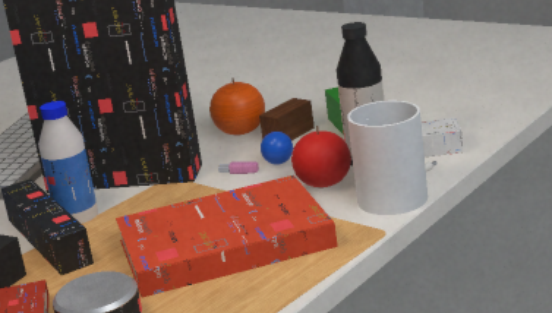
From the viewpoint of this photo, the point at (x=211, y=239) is 116 cm away.
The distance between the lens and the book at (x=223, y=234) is 117 cm.
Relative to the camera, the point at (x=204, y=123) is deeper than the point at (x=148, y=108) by 23 cm.
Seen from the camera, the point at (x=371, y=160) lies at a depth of 121 cm.
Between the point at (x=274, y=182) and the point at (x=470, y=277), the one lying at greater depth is the point at (x=470, y=277).
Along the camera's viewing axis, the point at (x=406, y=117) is 125 cm out.
